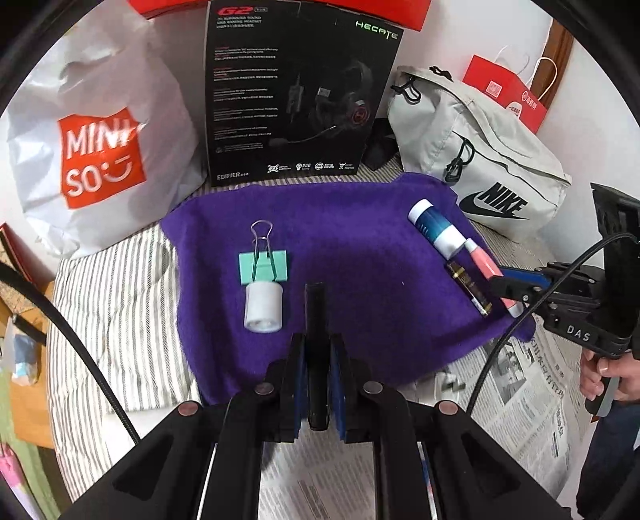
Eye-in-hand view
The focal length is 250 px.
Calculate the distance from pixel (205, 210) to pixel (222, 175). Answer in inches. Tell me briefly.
The actual distance between pixel (205, 210) and pixel (222, 175) is close to 3.1 inches.
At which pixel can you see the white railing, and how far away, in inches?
No white railing in view, so I can't say.
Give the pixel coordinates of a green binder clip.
(264, 259)
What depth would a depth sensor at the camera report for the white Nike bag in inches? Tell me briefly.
Relative to the camera, the white Nike bag sits at a depth of 10.0 inches.
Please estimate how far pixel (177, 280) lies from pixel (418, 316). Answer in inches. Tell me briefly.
Going straight from pixel (177, 280) to pixel (418, 316) covers 9.1 inches.
